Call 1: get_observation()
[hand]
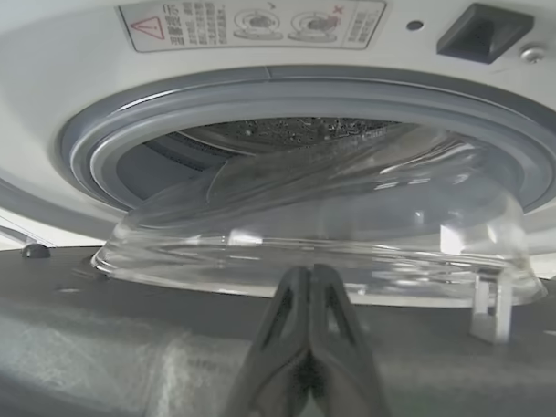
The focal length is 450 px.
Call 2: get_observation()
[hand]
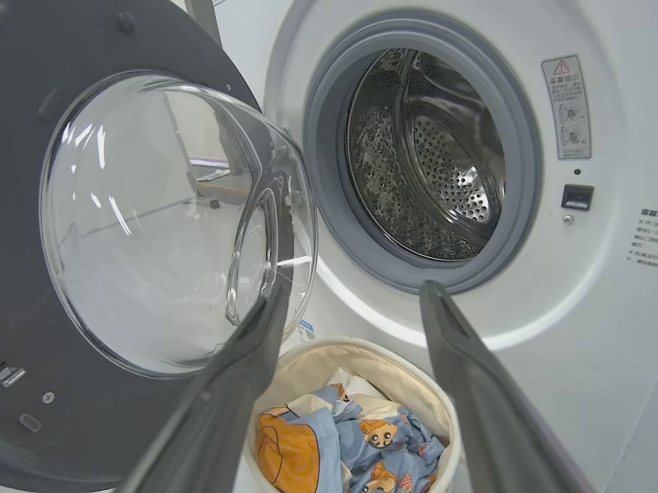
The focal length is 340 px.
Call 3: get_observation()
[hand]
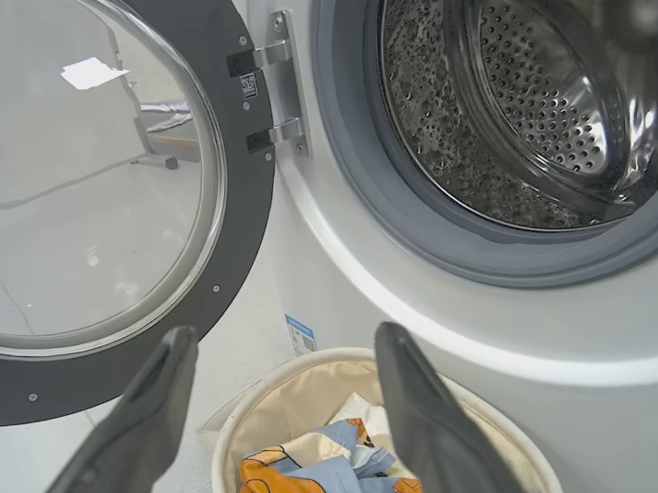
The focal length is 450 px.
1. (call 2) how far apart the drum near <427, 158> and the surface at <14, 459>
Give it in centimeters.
73.7
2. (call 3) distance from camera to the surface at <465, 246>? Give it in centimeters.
43.1
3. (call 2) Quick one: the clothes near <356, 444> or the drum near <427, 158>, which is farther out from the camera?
drum
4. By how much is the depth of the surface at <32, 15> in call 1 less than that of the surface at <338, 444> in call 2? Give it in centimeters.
23.9
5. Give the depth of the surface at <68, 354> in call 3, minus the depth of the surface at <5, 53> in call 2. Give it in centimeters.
20.2
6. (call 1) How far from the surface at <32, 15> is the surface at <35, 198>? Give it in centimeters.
28.6
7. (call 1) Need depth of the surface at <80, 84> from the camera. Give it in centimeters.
20.1
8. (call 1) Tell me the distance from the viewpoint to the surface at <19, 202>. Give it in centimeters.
37.4
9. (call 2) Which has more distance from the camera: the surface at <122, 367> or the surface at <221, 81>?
surface at <221, 81>
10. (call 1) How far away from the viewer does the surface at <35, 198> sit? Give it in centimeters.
37.8
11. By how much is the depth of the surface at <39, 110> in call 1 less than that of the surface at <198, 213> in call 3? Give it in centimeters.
20.1
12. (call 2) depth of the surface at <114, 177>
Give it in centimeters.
25.2
